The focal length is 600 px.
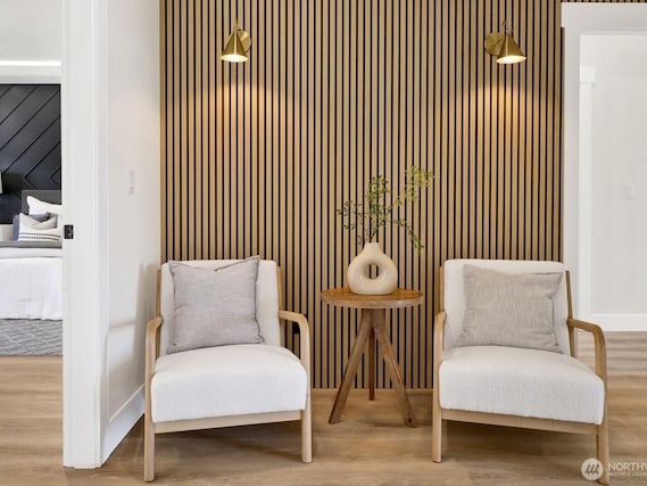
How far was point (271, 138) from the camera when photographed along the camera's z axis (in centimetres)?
345

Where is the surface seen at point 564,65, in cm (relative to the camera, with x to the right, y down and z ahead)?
(138, -102, 342)

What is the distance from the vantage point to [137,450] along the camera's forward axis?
2.68 metres

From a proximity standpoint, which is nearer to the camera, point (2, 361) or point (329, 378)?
point (329, 378)

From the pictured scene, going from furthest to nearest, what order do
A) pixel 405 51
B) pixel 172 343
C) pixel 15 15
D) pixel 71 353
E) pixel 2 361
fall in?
pixel 15 15, pixel 2 361, pixel 405 51, pixel 172 343, pixel 71 353

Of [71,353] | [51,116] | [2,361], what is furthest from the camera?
[51,116]

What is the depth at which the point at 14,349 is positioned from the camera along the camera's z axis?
4490 mm

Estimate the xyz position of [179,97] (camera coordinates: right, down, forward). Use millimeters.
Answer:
(-830, -837, 3431)

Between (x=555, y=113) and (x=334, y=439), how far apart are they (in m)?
2.20

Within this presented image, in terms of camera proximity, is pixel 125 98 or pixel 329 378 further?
pixel 329 378

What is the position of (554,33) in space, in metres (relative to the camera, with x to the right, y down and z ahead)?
(1.33, -1.20, 3.43)

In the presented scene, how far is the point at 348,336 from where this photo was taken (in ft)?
11.5

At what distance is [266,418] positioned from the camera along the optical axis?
2.51 meters

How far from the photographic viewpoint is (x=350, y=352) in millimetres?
3375

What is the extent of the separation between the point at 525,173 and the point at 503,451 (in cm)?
160

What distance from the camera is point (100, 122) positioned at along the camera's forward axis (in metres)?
2.48

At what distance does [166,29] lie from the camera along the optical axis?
11.2 feet

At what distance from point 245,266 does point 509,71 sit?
188 cm

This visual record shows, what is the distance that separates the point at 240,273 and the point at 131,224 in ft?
1.91

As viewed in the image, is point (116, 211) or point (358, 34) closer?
point (116, 211)

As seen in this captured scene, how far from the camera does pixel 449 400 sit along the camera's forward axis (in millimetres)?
2526

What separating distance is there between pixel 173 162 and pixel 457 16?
1.84 m

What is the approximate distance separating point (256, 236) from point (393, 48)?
1341 millimetres
